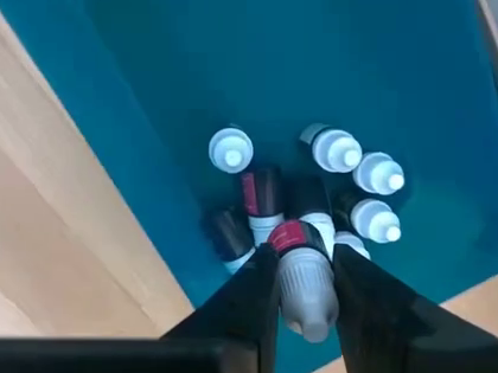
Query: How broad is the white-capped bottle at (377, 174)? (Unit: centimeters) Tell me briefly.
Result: Around 1.8 cm, I'd say.
